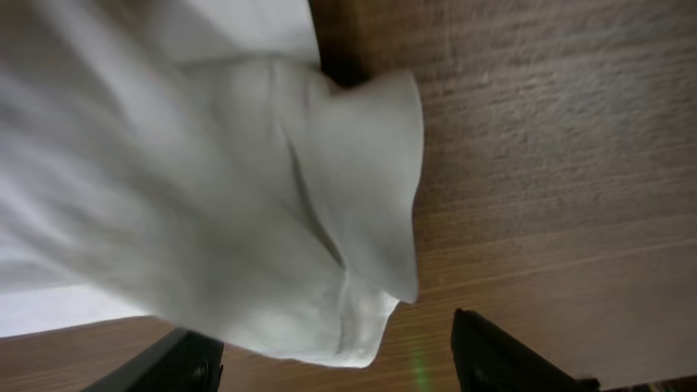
depth at the surface at (72,196)	78 mm.
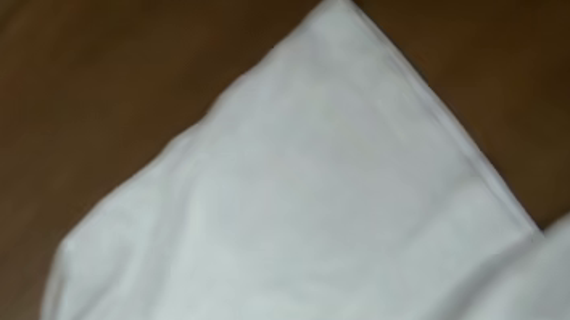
depth at the surface at (81,113)	450 mm.
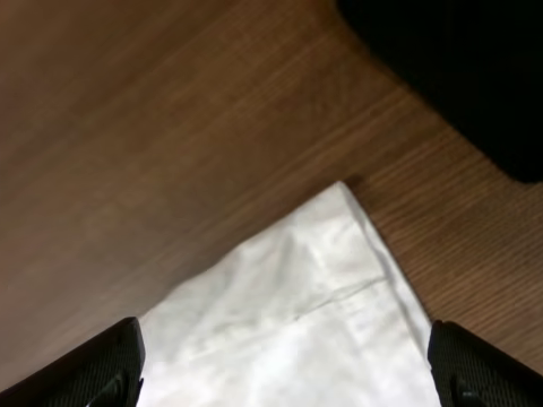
depth at the surface at (151,94)	215 mm.
